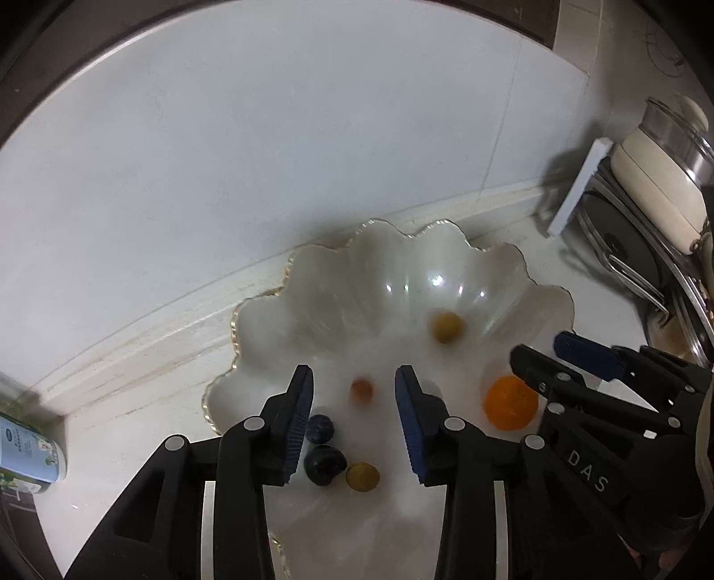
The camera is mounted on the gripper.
The range from the camera to the blurred red fruit at column 362, row 389 is 20.9 centimetres.
Looking at the white scalloped bowl at column 268, row 321 and the blurred brown-yellow fruit at column 446, row 327, what sits nearer the lens is the white scalloped bowl.
The actual distance between pixel column 442, row 89 and the small yellow fruit at column 363, row 476 is close to 27.6 centimetres.
Of pixel column 464, row 203 and pixel column 384, row 128, the more distant from the viewpoint is pixel column 464, row 203.
Pixel column 442, row 89 has a depth from the camera of 14.7 centimetres.
In terms of distance to the camera, between pixel column 374, row 123 and pixel column 340, row 341 the larger belongs to pixel column 340, row 341.
The small yellow fruit at column 363, row 476 sits 15.7 centimetres from the camera.
Measured in 3D, the distance from the blurred brown-yellow fruit at column 446, row 327 to the blurred red fruit at column 362, row 389 is 9.1 centimetres.
